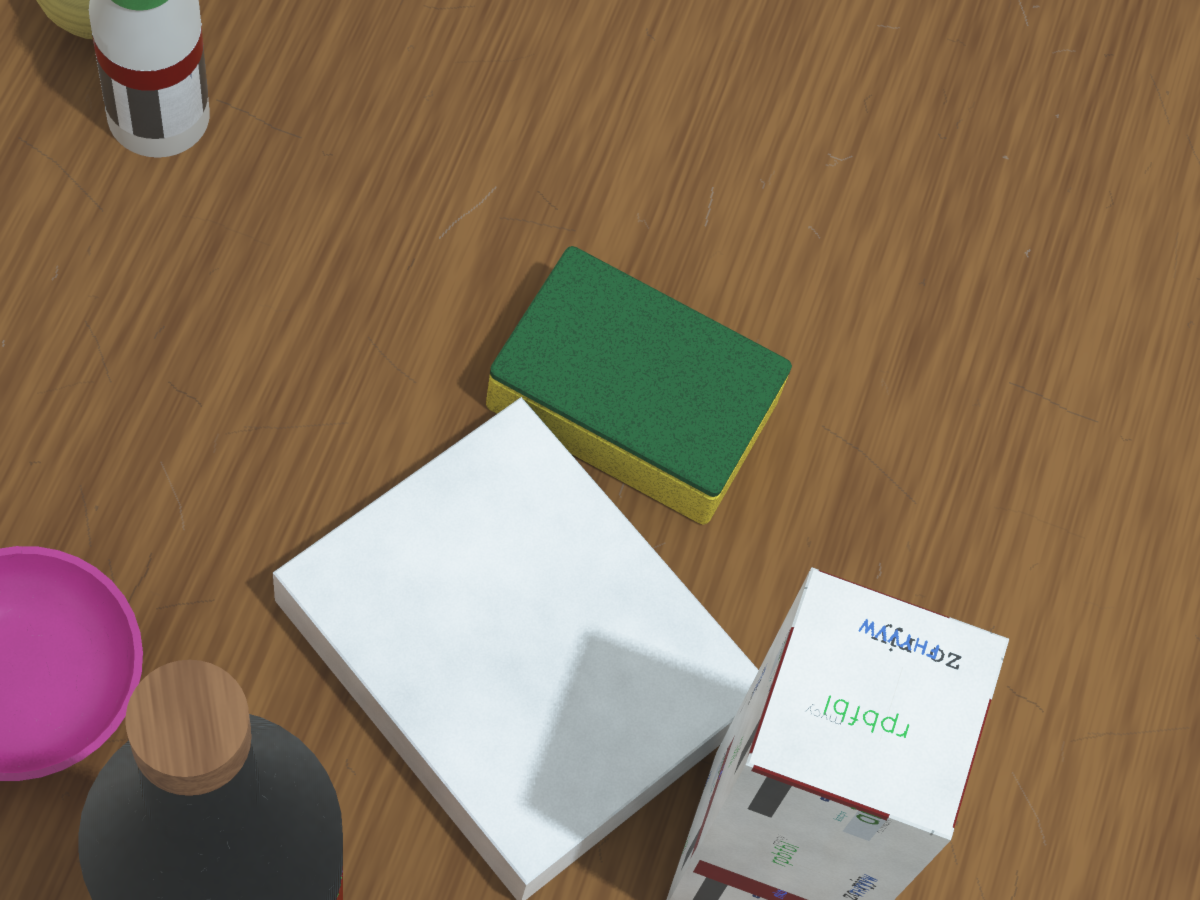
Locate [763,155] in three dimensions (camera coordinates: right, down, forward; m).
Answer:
(0.070, -0.127, 1.011)

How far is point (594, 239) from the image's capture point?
986 mm

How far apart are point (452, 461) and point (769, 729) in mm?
247

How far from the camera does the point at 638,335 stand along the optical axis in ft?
3.050

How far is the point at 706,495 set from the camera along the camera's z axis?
0.913m

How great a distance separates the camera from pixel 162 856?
0.635 m

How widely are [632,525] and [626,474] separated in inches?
1.46

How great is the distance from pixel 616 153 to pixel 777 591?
0.207m

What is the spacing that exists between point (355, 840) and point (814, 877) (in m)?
0.194

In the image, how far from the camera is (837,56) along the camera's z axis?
103.5 cm

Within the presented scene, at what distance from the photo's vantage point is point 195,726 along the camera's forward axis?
1.890 ft

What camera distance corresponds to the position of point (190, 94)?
95.1 cm

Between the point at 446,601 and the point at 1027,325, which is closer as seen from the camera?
the point at 446,601

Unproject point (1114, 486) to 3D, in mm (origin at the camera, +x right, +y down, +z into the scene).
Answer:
(211, 15, 964)

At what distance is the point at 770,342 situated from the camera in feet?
3.198

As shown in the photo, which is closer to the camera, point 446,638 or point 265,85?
point 446,638
